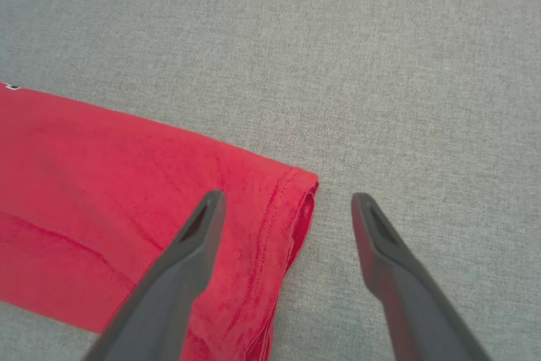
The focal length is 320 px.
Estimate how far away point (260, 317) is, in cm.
15.8
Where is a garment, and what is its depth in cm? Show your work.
Location: (37, 187)
Edge pixels: (30, 310), (99, 108)
Size in pixels = √((99 − 30)² + (310 − 108)²) = 213 px
Real size ≈ 13.4 cm
Distance = focal length × real size ÷ size in pixels = 320 × 13.4 ÷ 213 = 20.1 cm
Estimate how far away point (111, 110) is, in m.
0.211
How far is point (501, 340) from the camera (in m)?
0.159
